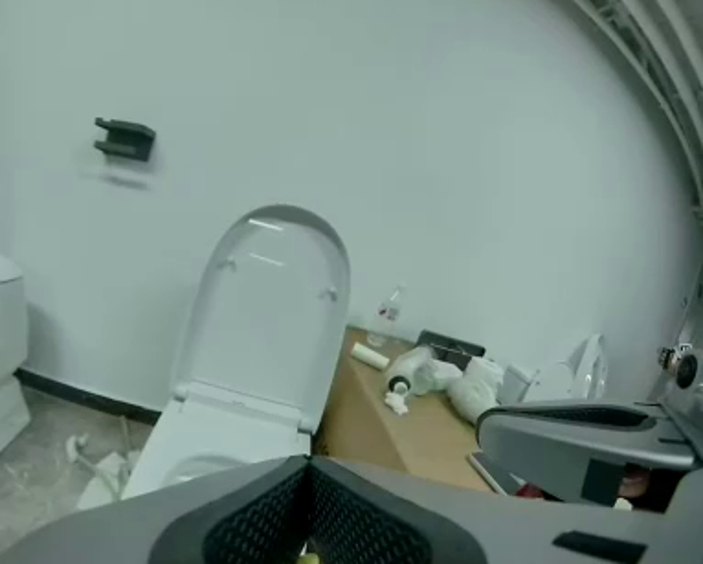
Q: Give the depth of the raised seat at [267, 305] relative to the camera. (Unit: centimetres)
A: Along the camera's viewing axis, the raised seat at [267, 305] is 64.9 centimetres out.
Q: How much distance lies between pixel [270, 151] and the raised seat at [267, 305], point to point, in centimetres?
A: Taking depth into account, pixel [270, 151] and the raised seat at [267, 305] are 48.7 centimetres apart.
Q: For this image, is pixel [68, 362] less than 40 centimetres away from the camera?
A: nope
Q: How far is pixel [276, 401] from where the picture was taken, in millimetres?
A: Along the camera's viewing axis, pixel [276, 401] is 654 millimetres out.
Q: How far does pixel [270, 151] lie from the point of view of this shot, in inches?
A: The depth of pixel [270, 151] is 31.4 inches.
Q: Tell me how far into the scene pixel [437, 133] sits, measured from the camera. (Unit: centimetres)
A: Pixel [437, 133] has a depth from the camera of 91.4 centimetres.
